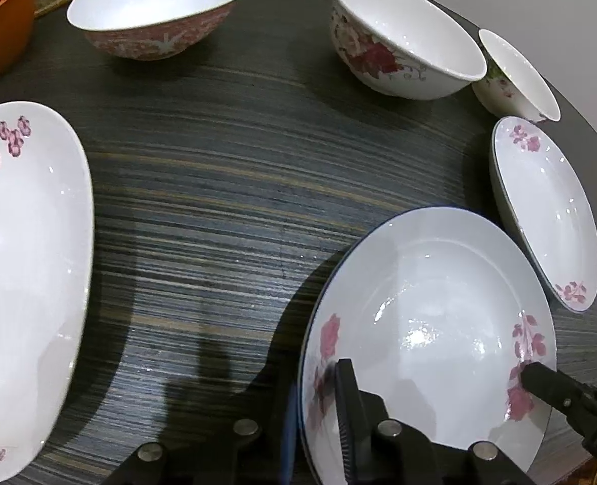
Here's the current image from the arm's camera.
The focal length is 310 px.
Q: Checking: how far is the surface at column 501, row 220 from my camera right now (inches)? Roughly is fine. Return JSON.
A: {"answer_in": 7}
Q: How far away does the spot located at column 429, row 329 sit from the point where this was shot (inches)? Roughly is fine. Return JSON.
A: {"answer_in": 6}
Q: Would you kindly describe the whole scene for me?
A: Several white plates and bowls with pink or red decoration are spread out on a dark, streaked tabletop. Black gripper parts reach in from the bottom and right edges, close to a plate with pink flowers. Part of an orange object shows in the top left corner.
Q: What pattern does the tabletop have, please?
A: Thin streaky stripes
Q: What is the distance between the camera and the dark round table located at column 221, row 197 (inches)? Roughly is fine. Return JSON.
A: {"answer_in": 6}
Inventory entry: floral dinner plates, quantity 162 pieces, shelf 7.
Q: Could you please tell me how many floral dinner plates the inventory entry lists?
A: The entry lists 162 pieces.
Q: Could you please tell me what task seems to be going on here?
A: A gripper appears to be picking up or setting down a plate on a table.
